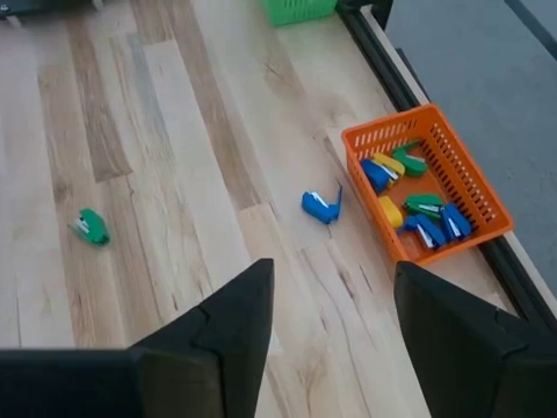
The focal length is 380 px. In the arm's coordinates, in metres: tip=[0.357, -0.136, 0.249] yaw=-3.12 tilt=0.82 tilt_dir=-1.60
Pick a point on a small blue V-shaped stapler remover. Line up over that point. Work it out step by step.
Small blue V-shaped stapler remover: pixel (326, 213)
Spot straight below the gripper: (297, 357)
Error right in the image: about 0.028 m
Error up in the image: about 0.136 m
Image right, in the arm's axes = (cos(yaw), sin(yaw)) = (cos(-3.12), sin(-3.12)) = (-1.000, -0.022)
Image up, in the arm's axes = (-sin(yaw), cos(yaw)) = (0.022, -1.000)
Move = error right * image right + error up * image up = 0.028 * (-1.000, -0.022) + 0.136 * (0.022, -1.000) = (-0.025, -0.137) m
New position = tip + move = (0.357, -0.136) + (-0.025, -0.137) = (0.332, -0.273) m
Distance to move = sqrt((-0.025)^2 + (-0.137)^2) = 0.139 m
Lined up before the move (within 0.02 m)? 0.139 >= 0.02, so no
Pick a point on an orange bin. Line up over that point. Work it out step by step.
Orange bin: pixel (453, 179)
Spot straight below the gripper: (297, 357)
Error right in the image: about 0.163 m
Error up in the image: about 0.175 m
Image right, in the arm's axes = (cos(yaw), sin(yaw)) = (cos(-3.12), sin(-3.12)) = (-1.000, -0.022)
Image up, in the arm's axes = (-sin(yaw), cos(yaw)) = (0.022, -1.000)
Move = error right * image right + error up * image up = 0.163 * (-1.000, -0.022) + 0.175 * (0.022, -1.000) = (-0.159, -0.179) m
New position = tip + move = (0.357, -0.136) + (-0.159, -0.179) = (0.198, -0.315) m
Distance to move = sqrt((-0.159)^2 + (-0.179)^2) = 0.239 m
Lined up before the move (within 0.02 m)? 0.239 >= 0.02, so no
